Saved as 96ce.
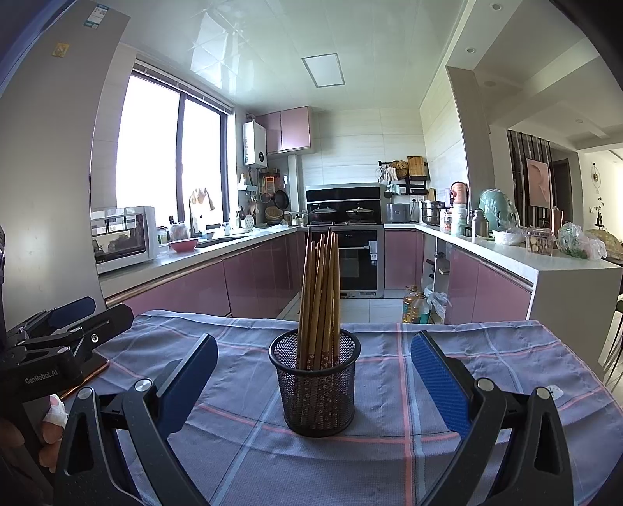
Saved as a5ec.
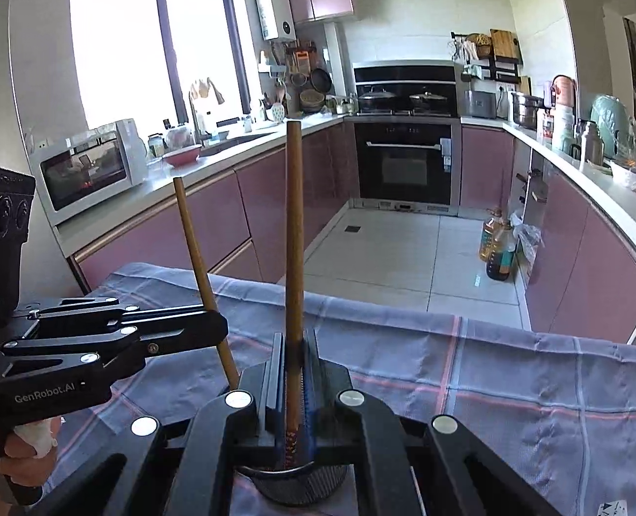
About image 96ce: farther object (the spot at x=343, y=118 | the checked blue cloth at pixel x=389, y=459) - the spot at x=343, y=118
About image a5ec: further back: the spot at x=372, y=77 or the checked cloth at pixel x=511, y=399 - the spot at x=372, y=77
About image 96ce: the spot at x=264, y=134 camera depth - 2.55 m
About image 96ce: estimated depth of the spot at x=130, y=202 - 1.19 m
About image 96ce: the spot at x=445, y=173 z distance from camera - 1.96 m
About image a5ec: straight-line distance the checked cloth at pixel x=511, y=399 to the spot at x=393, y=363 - 0.13 m
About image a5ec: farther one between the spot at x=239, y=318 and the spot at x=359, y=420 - the spot at x=239, y=318
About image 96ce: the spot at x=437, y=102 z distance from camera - 1.66 m
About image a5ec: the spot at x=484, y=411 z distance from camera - 0.22 m
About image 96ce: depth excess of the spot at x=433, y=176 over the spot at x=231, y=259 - 1.04 m
